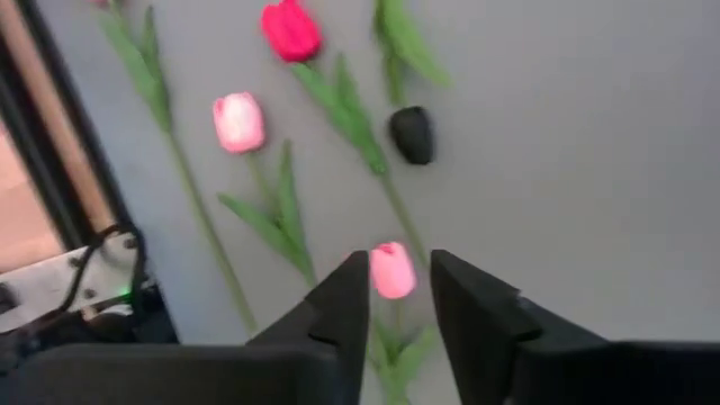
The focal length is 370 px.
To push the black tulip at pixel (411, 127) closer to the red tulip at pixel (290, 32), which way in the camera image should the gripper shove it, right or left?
Left
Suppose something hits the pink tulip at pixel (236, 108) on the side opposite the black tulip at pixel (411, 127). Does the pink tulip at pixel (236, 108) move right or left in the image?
Right
